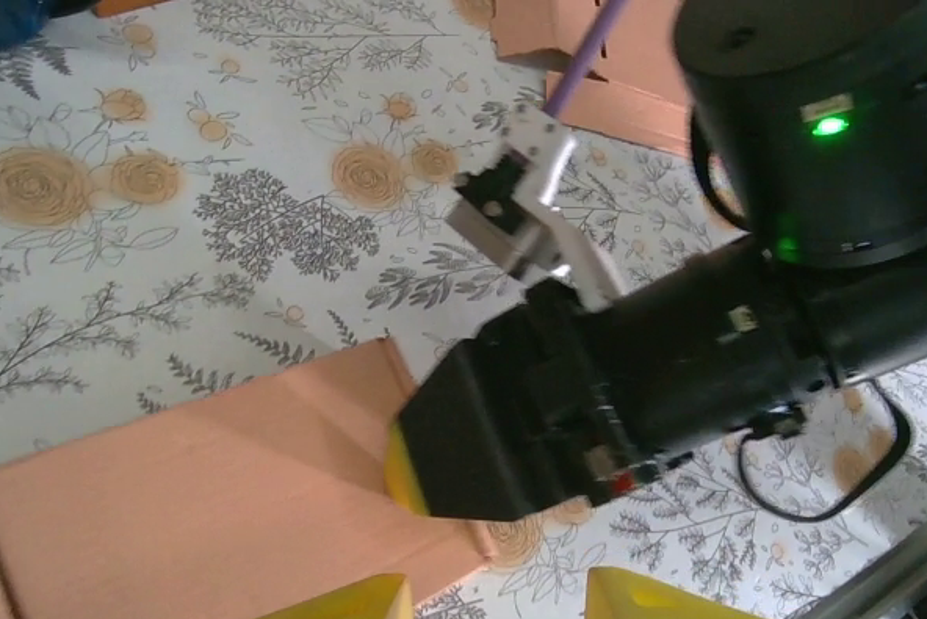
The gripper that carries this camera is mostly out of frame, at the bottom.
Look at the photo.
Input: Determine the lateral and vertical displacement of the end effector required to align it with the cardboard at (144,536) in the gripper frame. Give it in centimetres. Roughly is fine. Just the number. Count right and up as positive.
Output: -12, -6
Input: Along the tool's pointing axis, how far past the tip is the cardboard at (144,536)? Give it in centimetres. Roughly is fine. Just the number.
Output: 9
